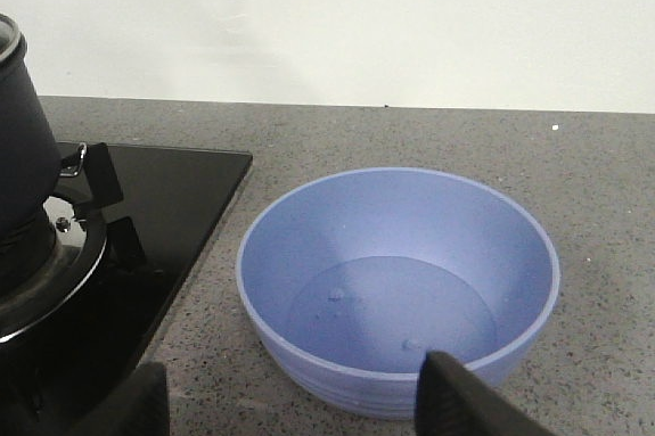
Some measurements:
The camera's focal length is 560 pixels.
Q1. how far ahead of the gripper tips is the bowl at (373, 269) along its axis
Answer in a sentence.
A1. The forward offset of the bowl at (373, 269) from the gripper's fingertips along the gripper's axis is 21.1 centimetres.

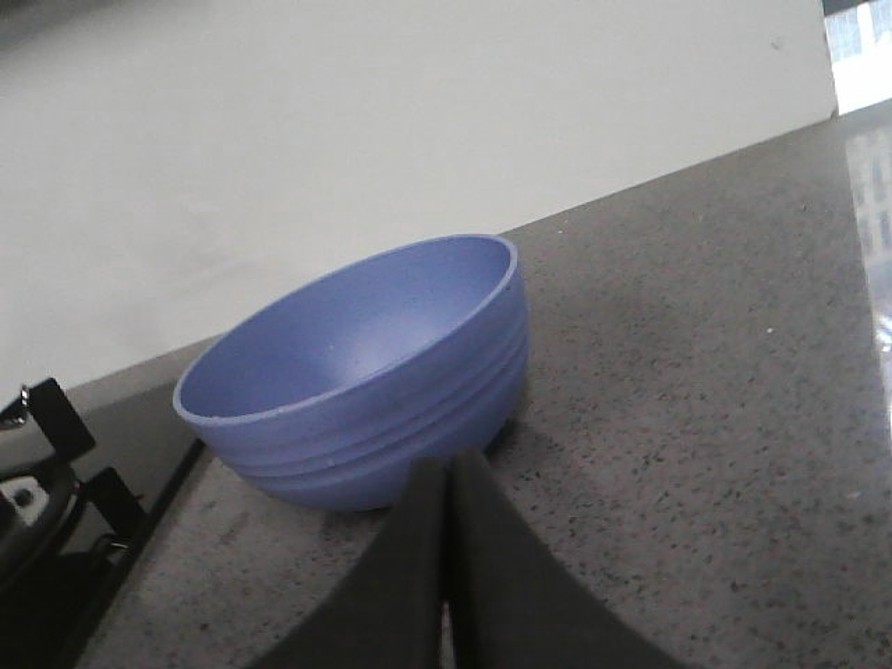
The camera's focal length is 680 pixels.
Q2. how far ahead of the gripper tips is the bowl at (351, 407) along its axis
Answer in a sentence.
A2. The forward offset of the bowl at (351, 407) from the gripper's fingertips along the gripper's axis is 9.1 centimetres.

